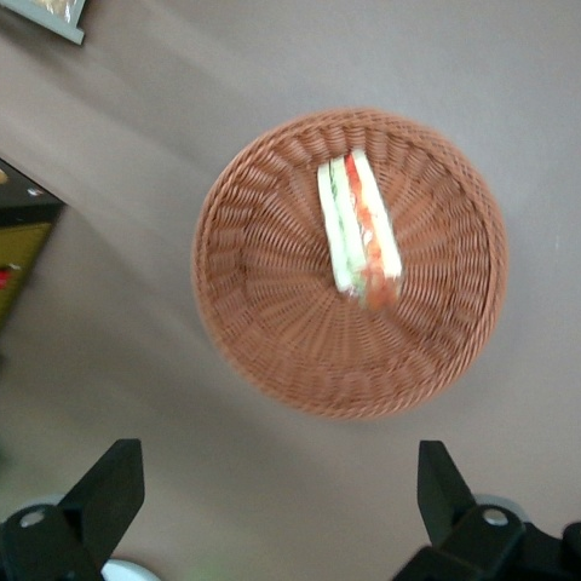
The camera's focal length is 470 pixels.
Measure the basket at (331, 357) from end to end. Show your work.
True size ~ 29.0 cm
Opposite edges: (193, 263), (506, 263)
Size in the image = 506 - 193 = 313 px
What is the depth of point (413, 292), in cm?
47.4
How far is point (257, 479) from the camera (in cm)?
55.9
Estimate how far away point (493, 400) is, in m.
0.510
